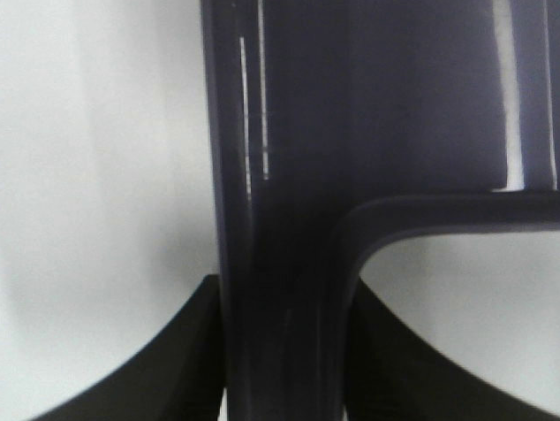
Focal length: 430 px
(1) In this photo, does pixel (382,328) lie less than 49 mm from the point the shot was taken from? (yes/no)
Solution: no
(2) For the log: distance between pixel (382,328) and pixel (184,57)?
Solution: As the crow flies, pixel (382,328) to pixel (184,57) is 84 mm.
(3) Checking: how far is pixel (136,81) from pixel (442,293)?
Solution: The distance separating pixel (136,81) and pixel (442,293) is roughly 114 mm.
